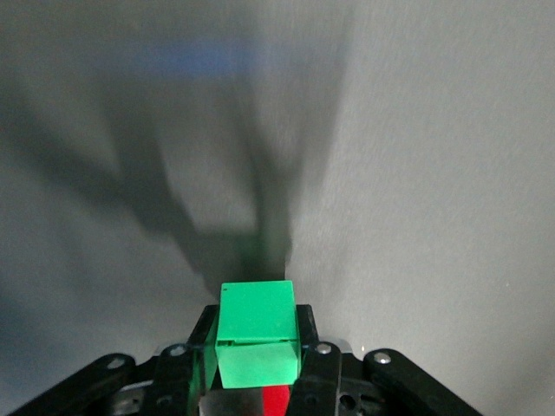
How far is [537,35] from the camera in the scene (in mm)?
122

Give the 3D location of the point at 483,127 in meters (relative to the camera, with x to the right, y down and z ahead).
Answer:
(0.086, -0.036, 0.141)

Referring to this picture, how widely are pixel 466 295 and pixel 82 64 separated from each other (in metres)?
0.226

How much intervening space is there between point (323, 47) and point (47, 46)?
94 millimetres

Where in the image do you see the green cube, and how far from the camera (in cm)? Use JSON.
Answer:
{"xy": [256, 329], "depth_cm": 13.9}

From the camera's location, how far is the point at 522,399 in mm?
287

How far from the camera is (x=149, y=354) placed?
8.34 inches

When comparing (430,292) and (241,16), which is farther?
(430,292)

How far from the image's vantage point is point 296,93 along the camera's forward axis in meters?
0.128

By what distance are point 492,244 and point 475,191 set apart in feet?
0.132

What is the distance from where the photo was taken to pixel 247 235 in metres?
0.164

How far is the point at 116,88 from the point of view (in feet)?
0.399

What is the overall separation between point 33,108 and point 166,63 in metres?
0.053

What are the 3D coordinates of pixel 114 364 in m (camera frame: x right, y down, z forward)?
(-0.053, 0.049, 0.108)

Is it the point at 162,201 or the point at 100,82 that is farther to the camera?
the point at 162,201

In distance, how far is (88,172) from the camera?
0.457 ft

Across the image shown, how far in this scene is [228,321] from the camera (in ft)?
0.469

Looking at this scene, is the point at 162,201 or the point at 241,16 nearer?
the point at 241,16
